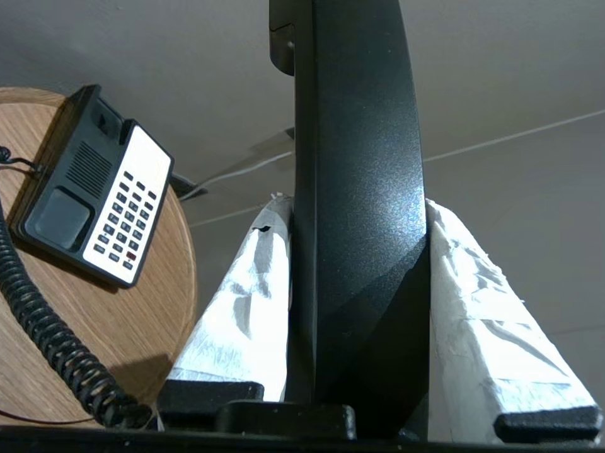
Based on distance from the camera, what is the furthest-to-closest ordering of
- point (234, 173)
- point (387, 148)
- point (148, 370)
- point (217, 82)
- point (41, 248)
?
point (234, 173), point (217, 82), point (148, 370), point (41, 248), point (387, 148)

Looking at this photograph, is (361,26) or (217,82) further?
(217,82)

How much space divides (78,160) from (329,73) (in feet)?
1.45

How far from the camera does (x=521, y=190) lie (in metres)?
0.93

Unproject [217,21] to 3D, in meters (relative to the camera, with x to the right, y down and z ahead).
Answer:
(-0.113, -0.276, 0.555)

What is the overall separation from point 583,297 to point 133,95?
0.94 m

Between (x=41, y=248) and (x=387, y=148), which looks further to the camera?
(x=41, y=248)

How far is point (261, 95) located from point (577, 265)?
734mm

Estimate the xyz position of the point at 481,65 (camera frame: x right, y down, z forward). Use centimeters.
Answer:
(32.2, -28.9, 72.2)

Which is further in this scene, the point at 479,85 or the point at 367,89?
the point at 479,85

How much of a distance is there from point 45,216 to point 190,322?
0.27m

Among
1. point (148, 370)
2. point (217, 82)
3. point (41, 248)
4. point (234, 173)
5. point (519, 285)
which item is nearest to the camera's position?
point (41, 248)

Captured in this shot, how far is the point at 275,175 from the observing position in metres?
1.09

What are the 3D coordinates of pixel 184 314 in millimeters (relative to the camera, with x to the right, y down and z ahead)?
(-181, 137, 636)

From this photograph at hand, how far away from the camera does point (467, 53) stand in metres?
0.69

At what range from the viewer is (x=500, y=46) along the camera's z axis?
68.1 centimetres

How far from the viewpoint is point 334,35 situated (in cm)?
10.9

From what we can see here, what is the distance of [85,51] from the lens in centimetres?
57.8

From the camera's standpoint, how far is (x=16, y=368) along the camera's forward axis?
1.291 feet

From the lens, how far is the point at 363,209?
0.10 m

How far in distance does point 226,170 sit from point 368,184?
956 mm

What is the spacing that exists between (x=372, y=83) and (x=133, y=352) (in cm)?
52.0

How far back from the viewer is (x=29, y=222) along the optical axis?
1.358 feet
